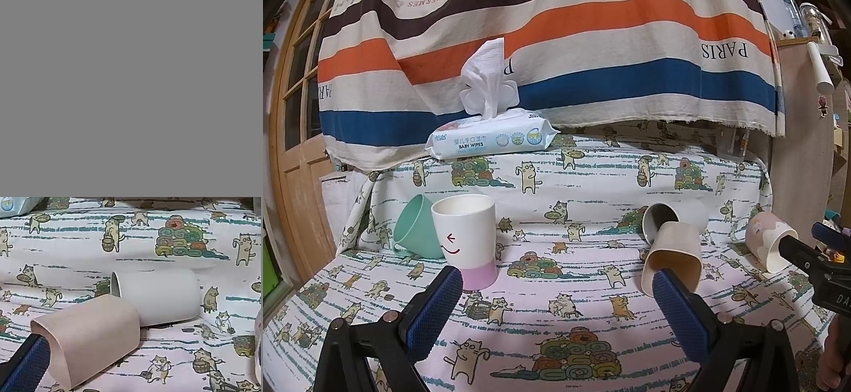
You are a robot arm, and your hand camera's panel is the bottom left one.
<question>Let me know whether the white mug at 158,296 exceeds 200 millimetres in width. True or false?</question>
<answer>false</answer>
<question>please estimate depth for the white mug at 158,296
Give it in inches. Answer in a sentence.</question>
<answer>Along the camera's viewing axis, the white mug at 158,296 is 12.3 inches out.</answer>
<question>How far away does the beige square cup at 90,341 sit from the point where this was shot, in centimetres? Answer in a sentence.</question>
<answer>Relative to the camera, the beige square cup at 90,341 sits at a depth of 22.4 centimetres.</answer>
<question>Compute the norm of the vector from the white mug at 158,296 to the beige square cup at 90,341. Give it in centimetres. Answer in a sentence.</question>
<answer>The real-world distance between the white mug at 158,296 and the beige square cup at 90,341 is approximately 11.5 centimetres.</answer>
